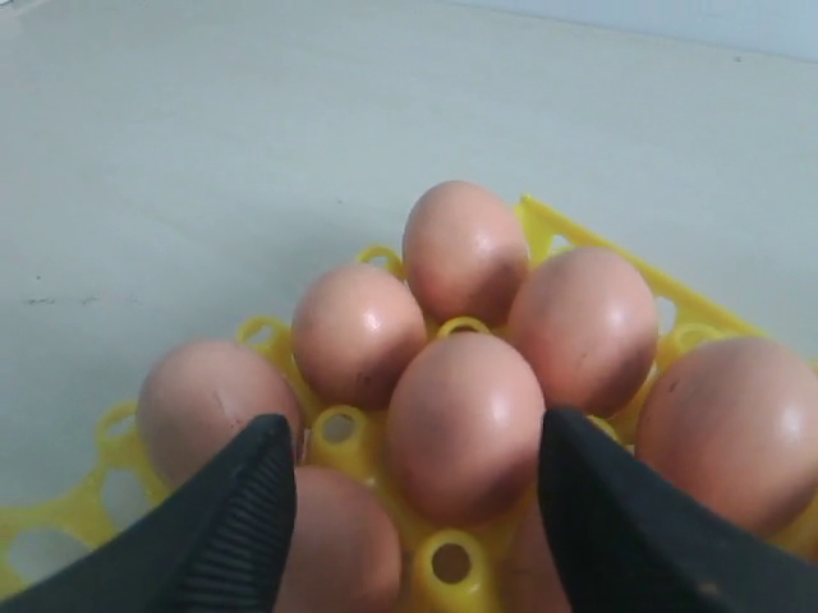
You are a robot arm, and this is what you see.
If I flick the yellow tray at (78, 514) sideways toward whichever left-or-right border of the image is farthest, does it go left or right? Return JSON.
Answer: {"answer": "right"}
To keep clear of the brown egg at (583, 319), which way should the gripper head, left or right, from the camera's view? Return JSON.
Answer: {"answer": "left"}
